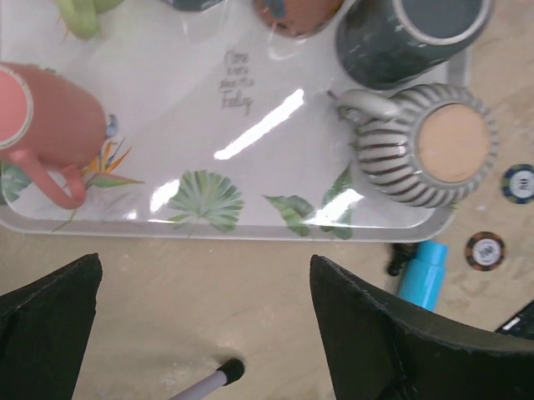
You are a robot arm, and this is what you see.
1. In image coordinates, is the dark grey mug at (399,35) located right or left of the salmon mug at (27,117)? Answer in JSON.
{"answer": "right"}
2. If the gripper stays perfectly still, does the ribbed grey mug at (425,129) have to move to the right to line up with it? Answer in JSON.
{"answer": false}
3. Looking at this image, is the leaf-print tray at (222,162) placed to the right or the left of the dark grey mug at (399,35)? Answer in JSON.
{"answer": "left"}
